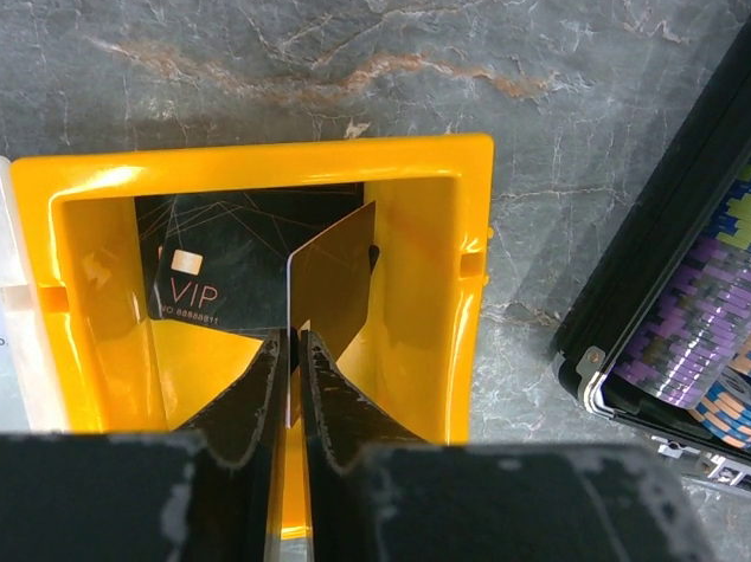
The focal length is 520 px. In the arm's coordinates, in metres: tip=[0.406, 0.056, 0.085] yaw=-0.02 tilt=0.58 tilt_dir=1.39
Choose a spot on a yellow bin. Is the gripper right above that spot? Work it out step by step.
Yellow bin: at (143, 367)
Spot straight below the gripper: (278, 277)
Error right in the picture ≈ -0.055 m
Error up in the picture ≈ -0.032 m
Picture right, in the arm's axes = (cos(yaw), sin(yaw)) = (cos(-0.02), sin(-0.02)) = (1.000, -0.020)
Picture up, in the arm's axes = (-sin(yaw), cos(yaw)) = (0.020, 1.000)
Move = error right * picture right + error up * picture up = -0.055 * (1.000, -0.020) + (-0.032) * (0.020, 1.000) = (-0.056, -0.031) m
Goal = tip + move = (0.406, 0.056) + (-0.056, -0.031) = (0.350, 0.025) m
Length of the move = sqrt((-0.056)^2 + (-0.031)^2) = 0.064 m
Lined up (within 0.02 m)? 0.064 >= 0.02, so no
